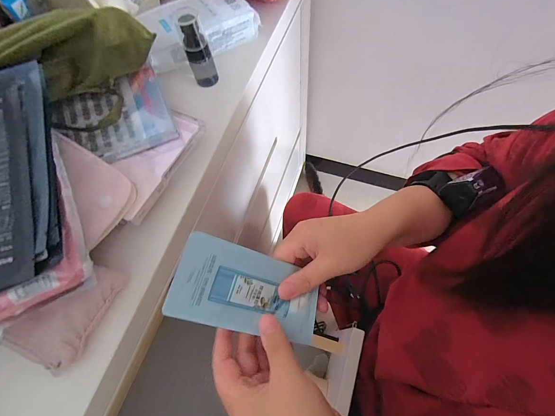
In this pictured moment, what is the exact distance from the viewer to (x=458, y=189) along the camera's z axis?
10.82 inches

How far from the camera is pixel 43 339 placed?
0.881ft

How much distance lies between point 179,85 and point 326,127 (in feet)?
2.216

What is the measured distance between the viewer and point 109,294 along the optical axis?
294mm

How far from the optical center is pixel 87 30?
33.8 cm

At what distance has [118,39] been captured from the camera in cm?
35.8

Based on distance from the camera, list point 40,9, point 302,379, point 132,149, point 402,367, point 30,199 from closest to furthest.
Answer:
point 302,379
point 30,199
point 402,367
point 132,149
point 40,9

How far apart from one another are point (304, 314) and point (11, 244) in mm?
250

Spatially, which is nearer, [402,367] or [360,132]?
[402,367]

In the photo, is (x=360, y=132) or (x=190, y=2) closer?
(x=190, y=2)

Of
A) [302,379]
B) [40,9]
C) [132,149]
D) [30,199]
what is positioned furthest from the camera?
[40,9]

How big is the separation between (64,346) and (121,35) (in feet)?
1.132

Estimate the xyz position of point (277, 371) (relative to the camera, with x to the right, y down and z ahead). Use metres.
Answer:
(0.001, 0.131, 0.220)

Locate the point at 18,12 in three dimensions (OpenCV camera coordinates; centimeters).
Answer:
(-32.5, -24.6, 39.2)

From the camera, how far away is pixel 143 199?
0.321 metres

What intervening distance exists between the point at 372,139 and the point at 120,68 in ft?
2.781

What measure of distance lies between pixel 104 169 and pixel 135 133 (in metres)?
0.065

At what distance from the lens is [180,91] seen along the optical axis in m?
0.439

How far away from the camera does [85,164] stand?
0.315 metres

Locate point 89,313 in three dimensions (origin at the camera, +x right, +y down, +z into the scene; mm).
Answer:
(-181, 104, 282)

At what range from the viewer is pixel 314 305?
10.56 inches

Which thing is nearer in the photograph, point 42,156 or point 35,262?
point 35,262

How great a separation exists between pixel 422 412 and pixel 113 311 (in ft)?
1.085
